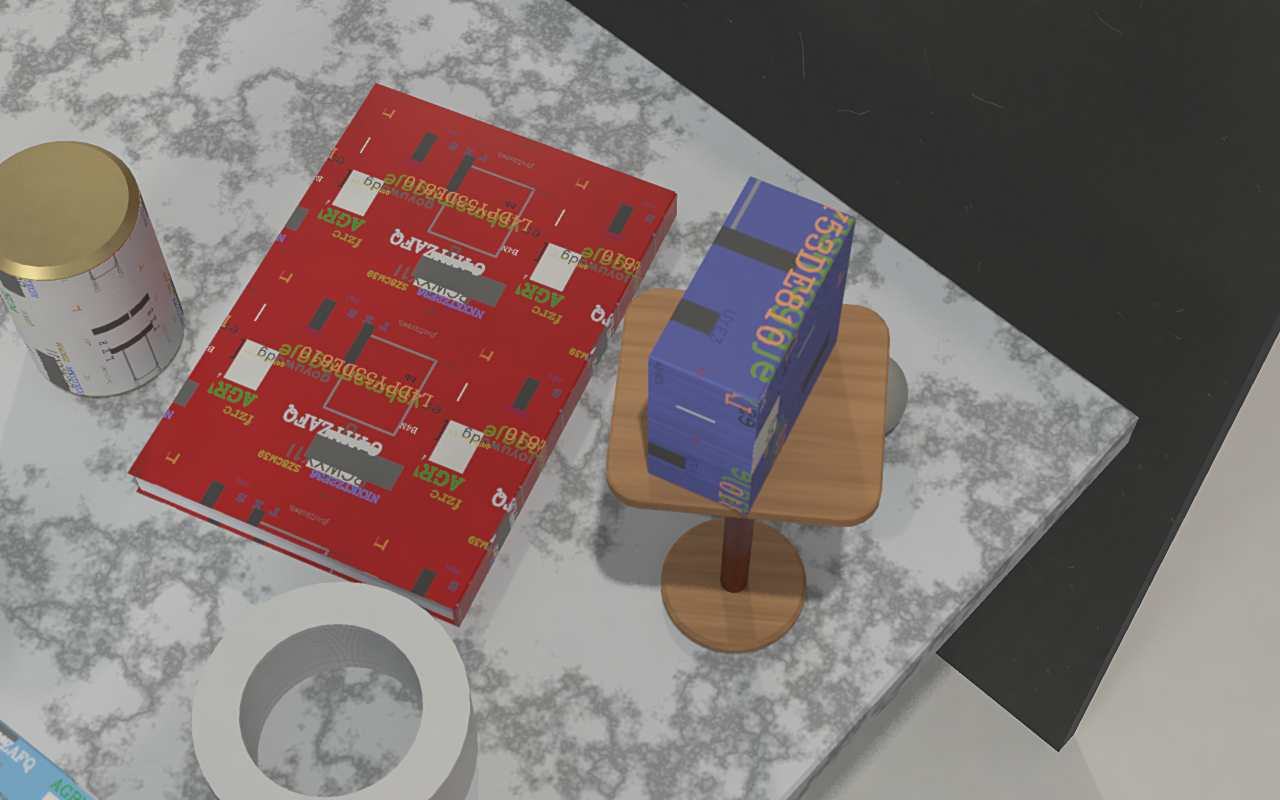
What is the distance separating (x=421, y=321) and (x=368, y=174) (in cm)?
9.0

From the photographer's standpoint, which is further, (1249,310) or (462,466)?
(1249,310)

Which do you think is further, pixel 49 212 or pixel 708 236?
pixel 708 236

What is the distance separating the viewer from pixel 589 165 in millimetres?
1034

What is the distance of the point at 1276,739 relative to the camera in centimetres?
163.2

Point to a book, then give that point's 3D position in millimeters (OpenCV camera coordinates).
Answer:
[409, 351], at (-108, -23, 981)

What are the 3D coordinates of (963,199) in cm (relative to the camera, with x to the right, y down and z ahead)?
(18.6, -11.5, 119.9)

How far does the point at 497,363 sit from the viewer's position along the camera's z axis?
0.978 m

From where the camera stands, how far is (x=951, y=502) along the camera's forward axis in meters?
0.964

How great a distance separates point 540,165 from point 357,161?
91mm

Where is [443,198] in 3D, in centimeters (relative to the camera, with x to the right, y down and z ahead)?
(-9.6, -9.9, 102.4)

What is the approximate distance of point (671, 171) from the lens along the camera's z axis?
3.464ft

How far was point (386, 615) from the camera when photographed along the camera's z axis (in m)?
0.884

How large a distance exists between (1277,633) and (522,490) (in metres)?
0.931

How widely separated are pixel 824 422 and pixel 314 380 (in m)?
0.290

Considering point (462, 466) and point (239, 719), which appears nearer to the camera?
point (239, 719)

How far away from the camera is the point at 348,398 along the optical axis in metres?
0.969

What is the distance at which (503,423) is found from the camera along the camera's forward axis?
0.962m
